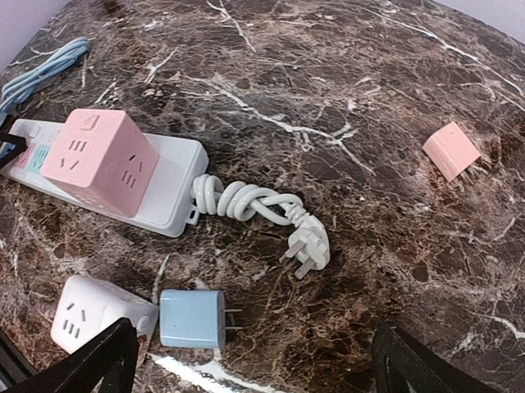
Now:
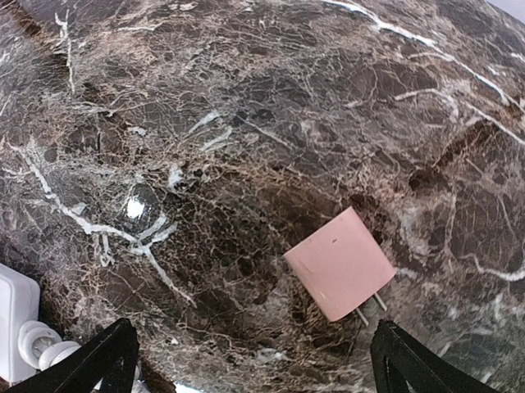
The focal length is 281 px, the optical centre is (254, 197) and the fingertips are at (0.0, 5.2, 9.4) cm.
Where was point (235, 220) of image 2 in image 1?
[392, 130]
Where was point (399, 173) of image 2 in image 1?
[468, 120]
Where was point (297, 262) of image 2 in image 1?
[436, 140]
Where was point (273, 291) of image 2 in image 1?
[418, 169]
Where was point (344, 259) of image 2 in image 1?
[456, 141]
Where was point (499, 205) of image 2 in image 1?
out of view
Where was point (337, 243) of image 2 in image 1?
[452, 134]
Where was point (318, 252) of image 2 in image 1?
[445, 136]
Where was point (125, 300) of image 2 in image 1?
[323, 172]
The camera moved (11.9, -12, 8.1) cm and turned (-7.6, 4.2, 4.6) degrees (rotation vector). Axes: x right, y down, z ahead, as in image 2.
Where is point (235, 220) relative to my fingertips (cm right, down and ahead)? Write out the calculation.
Same point in image 1: (392, 130)
Lens distortion: too large to triangulate
Depth by eye ≈ 16.0 cm
Right of the camera = (x - centre x) · depth / focal length = (235 - 254) · 16.0 / 281 = -1.1 cm
Down from the camera = (y - centre y) · depth / focal length = (220 - 197) · 16.0 / 281 = 1.3 cm
From the fingertips = (right, down, depth) - fingertips = (-1.1, 1.3, 16.0) - (0.0, 5.2, 9.4) = (-1.1, -3.9, 6.6) cm
Between the fingers? no
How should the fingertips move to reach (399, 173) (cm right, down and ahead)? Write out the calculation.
Same point in image 1: (468, 120)
Lens distortion: too large to triangulate
Depth by eye ≈ 16.1 cm
Right of the camera ≈ 9.1 cm
Down from the camera ≈ -1.5 cm
From the fingertips = (right, down, depth) - fingertips = (9.1, -1.5, 16.1) - (0.0, 5.2, 9.4) = (9.1, -6.7, 6.7) cm
Between the fingers? no
